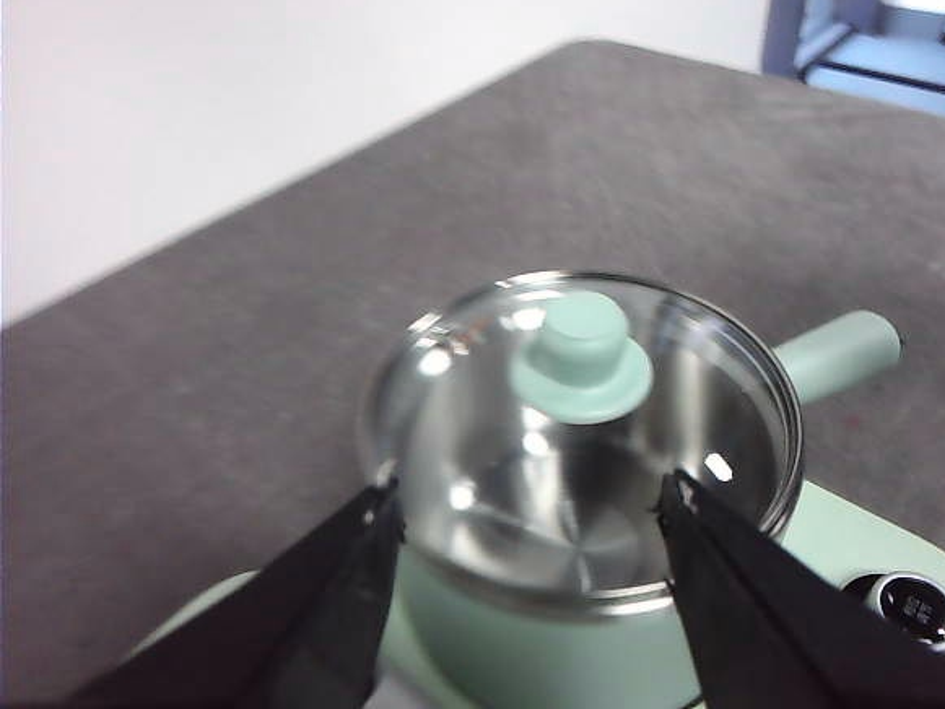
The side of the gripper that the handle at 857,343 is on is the right.
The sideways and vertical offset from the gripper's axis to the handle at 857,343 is 14.6 centimetres right and 5.7 centimetres down.
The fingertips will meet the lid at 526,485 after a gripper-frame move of 0.4 centimetres left, 9.1 centimetres down and 14.4 centimetres forward.
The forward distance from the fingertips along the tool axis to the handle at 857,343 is 20.6 centimetres.
